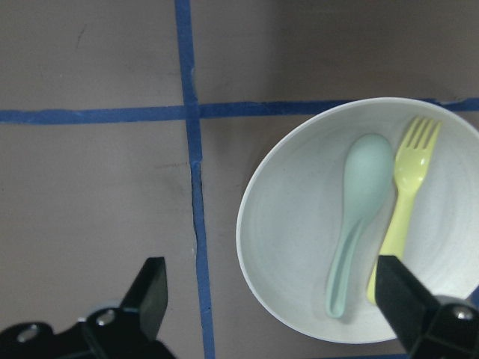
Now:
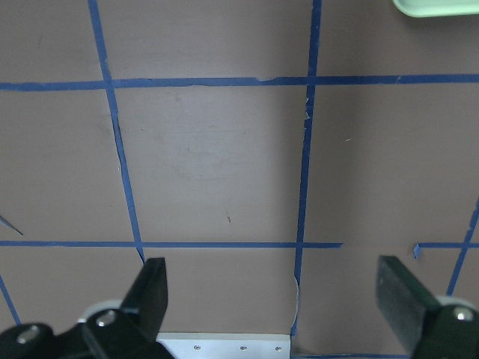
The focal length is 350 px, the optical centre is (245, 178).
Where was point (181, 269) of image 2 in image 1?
out of view
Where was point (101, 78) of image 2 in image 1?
[180, 102]
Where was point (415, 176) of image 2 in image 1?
out of view
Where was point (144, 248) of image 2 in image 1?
out of view
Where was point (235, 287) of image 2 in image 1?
out of view
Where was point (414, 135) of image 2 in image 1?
out of view
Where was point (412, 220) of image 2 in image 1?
out of view
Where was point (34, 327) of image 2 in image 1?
on the gripper
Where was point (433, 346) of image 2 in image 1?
on the gripper
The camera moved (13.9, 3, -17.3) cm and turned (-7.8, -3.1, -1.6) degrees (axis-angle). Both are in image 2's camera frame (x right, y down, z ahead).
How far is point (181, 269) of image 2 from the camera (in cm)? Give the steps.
Same point in image 1: out of view, so can't triangulate
Estimated depth ≈ 53.6 cm
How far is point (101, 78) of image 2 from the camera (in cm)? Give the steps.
Same point in image 1: (180, 102)
Lens distortion: small
Without the rotation = (180, 102) rotated by (7.8, 3.1, 1.6) degrees = (200, 50)
Shift in x = 200 - 101 = 99 px
Pixels from centre = 200 - 245 = -45 px
Depth = (focal length × move right - pixels from centre × move ahead) / shift = (350 × 13.9 - (-45) × (-17.3)) / 99 = (4865 - 778.5) / 99 = 4086.5 / 99 = 41.3 cm
